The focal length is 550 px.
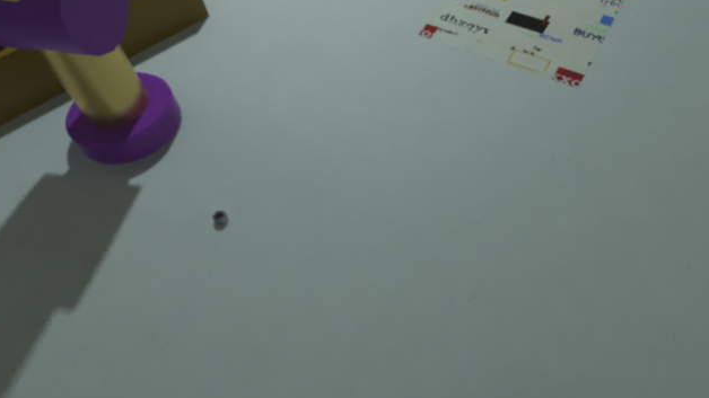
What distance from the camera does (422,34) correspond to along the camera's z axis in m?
0.688

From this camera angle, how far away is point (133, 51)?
2.358 ft

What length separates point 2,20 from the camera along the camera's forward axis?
48.4 centimetres

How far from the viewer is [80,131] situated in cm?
60.7

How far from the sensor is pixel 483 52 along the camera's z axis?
658 mm

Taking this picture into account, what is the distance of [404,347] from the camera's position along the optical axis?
18.51 inches

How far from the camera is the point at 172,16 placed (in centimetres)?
72.0

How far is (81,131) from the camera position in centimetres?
60.6

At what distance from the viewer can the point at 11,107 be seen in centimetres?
67.0
